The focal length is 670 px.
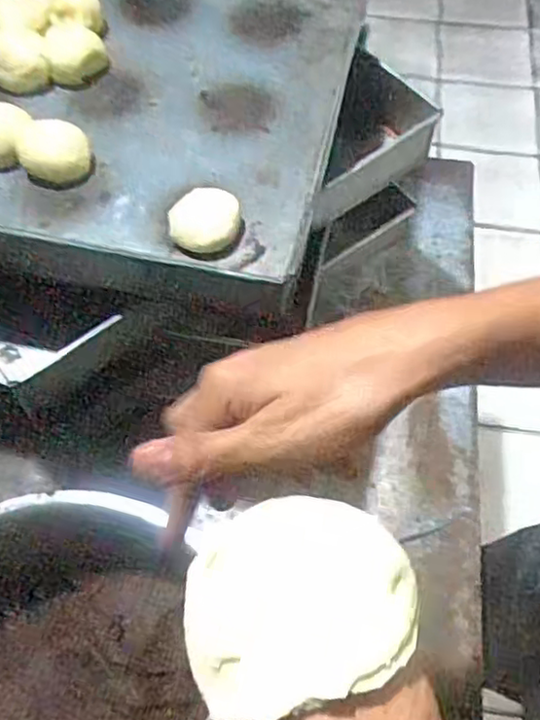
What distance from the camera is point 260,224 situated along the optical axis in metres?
0.565

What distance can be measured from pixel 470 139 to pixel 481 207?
0.426 m

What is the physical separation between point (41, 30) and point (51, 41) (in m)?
0.017

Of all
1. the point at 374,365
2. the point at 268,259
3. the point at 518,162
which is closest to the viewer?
the point at 374,365

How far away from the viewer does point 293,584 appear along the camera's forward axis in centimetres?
25.2

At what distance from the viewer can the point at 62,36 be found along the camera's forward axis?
662 millimetres

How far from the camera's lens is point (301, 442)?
300mm

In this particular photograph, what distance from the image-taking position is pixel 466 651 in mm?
615

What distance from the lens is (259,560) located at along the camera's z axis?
0.832ft

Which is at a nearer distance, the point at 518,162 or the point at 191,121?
the point at 191,121

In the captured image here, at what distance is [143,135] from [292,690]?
0.528 metres

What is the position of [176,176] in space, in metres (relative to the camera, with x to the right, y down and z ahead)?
(-0.082, -0.162, 0.601)

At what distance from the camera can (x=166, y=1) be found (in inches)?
28.55

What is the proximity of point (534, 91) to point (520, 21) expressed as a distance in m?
0.284

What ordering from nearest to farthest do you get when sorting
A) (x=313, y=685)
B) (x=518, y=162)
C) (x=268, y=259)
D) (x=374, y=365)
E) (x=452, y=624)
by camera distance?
(x=313, y=685) → (x=374, y=365) → (x=268, y=259) → (x=452, y=624) → (x=518, y=162)

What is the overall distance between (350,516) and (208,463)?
0.069m

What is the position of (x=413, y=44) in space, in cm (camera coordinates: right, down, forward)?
(46.0, -101.3, 218.8)

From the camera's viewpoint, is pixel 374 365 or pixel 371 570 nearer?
pixel 371 570

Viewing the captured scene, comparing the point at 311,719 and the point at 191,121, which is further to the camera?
the point at 191,121

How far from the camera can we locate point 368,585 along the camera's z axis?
0.840 ft

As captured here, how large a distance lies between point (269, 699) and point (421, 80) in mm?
2105

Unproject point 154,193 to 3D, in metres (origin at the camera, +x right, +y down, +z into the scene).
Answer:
(-0.100, -0.144, 0.589)

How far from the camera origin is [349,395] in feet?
0.986
